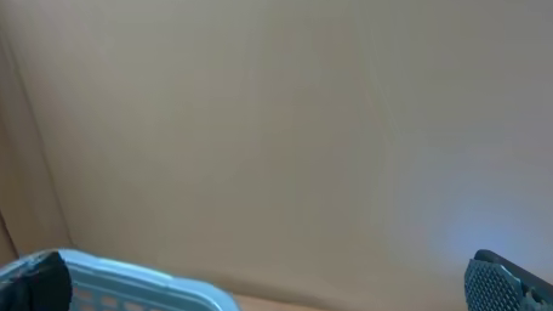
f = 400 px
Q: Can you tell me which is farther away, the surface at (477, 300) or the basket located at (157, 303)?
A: the basket located at (157, 303)
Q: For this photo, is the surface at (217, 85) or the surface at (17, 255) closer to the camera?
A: the surface at (217, 85)
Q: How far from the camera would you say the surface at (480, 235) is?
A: 58.8 cm
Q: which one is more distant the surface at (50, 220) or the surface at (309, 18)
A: the surface at (50, 220)
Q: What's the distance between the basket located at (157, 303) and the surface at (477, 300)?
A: 42.7 cm
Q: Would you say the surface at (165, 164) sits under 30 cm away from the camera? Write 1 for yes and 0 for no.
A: 0
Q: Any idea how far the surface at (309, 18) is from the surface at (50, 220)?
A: 63.4 cm
